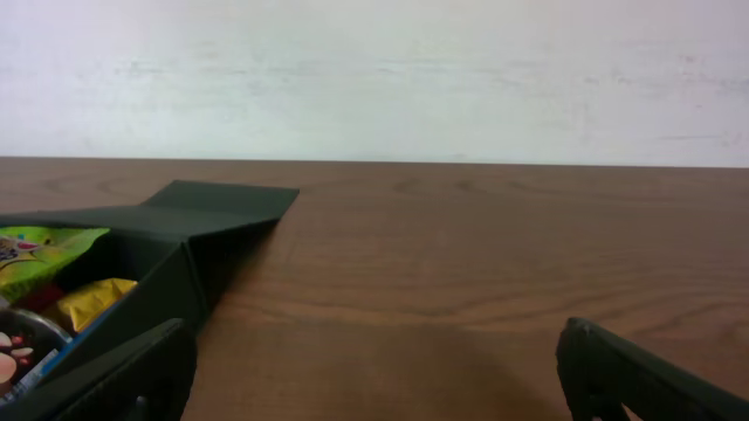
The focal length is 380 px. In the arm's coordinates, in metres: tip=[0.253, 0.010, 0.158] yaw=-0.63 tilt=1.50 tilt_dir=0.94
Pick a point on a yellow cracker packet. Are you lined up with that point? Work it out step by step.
Yellow cracker packet: pixel (82, 305)
Where the gripper would land, going straight down: below the picture
Gap right in the picture ≈ -0.193 m
Gap up in the picture ≈ 0.118 m
Picture right, in the arm's axes = (cos(yaw), sin(yaw)) = (cos(-0.63), sin(-0.63)) = (0.808, -0.589)
Picture up, in the arm's axes = (-sin(yaw), cos(yaw)) = (0.589, 0.808)
Move = gap right * picture right + gap up * picture up = -0.193 * (0.808, -0.589) + 0.118 * (0.589, 0.808) = (-0.086, 0.209) m
Goal = tip + move = (0.253, 0.010) + (-0.086, 0.209) = (0.167, 0.219) m
Length of the move = sqrt((-0.086)^2 + 0.209^2) = 0.226 m
Lined up (within 0.02 m)? 0.226 >= 0.02, so no
